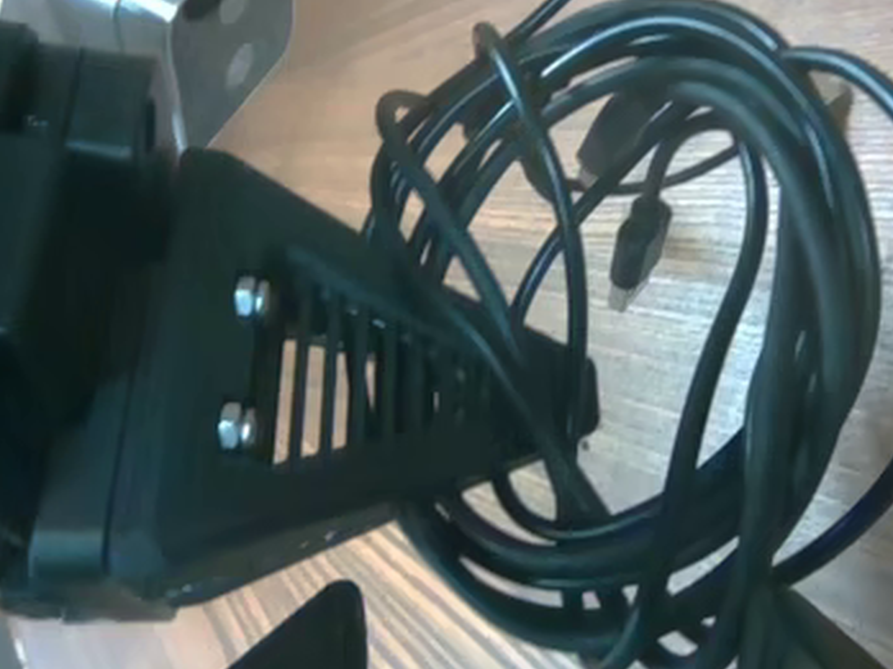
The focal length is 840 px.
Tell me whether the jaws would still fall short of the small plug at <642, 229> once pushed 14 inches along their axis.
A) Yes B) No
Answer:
B
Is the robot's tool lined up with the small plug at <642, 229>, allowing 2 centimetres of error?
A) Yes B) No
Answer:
B
